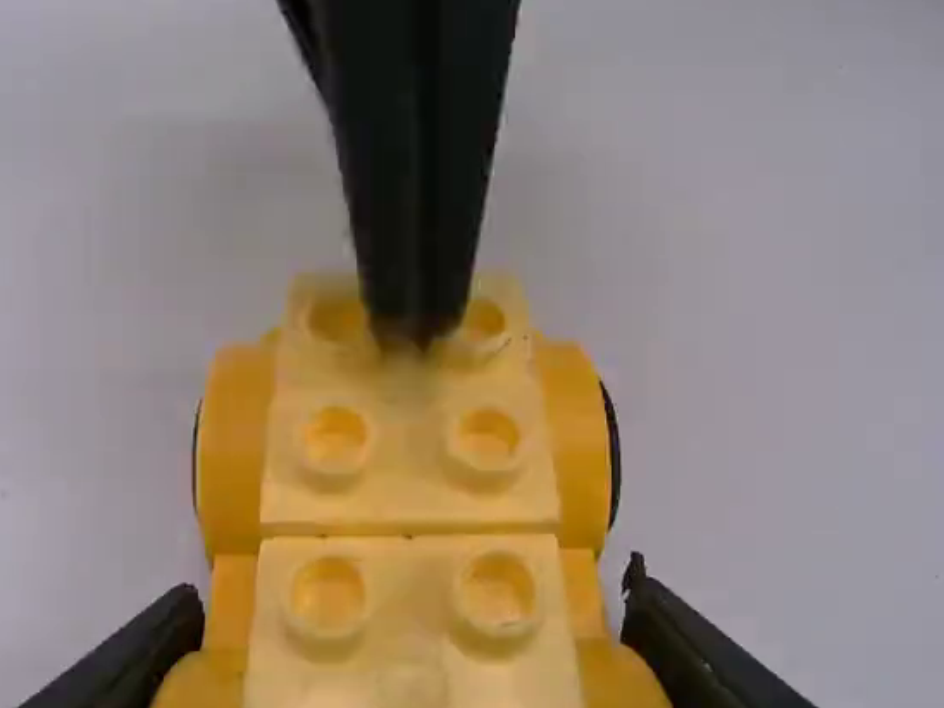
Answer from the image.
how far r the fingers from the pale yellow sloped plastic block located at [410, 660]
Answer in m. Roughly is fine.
I estimate 0.04 m.
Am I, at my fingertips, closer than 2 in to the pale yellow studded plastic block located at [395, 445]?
yes
